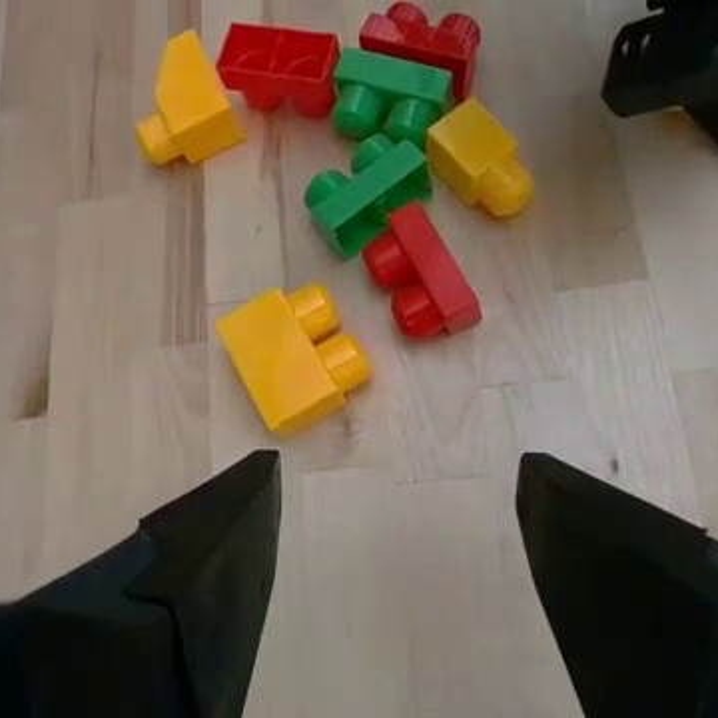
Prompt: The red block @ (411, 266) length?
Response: 62mm

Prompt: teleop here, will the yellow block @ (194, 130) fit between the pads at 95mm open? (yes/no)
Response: yes

